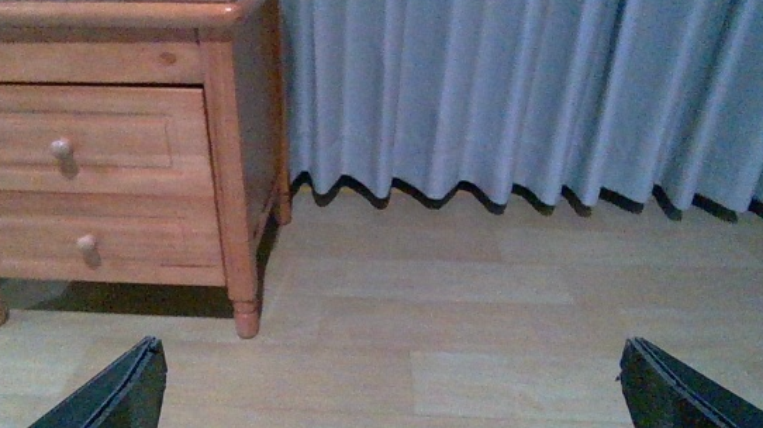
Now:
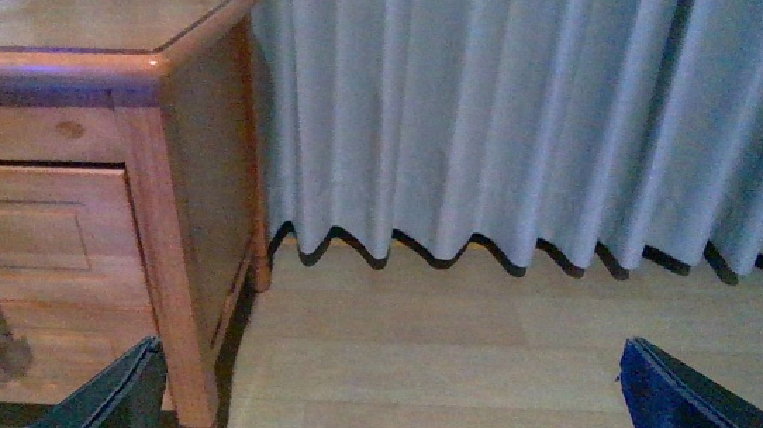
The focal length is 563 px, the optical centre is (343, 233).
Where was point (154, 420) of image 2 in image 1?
on the gripper
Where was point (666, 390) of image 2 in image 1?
on the gripper
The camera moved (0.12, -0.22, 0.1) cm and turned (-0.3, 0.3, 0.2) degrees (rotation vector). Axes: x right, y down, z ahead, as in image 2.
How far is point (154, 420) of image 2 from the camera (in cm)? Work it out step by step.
Same point in image 1: it moves with the camera, so can't triangulate
Depth: about 9.7 cm
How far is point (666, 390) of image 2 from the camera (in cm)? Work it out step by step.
Same point in image 1: it moves with the camera, so can't triangulate
Depth: about 8.8 cm
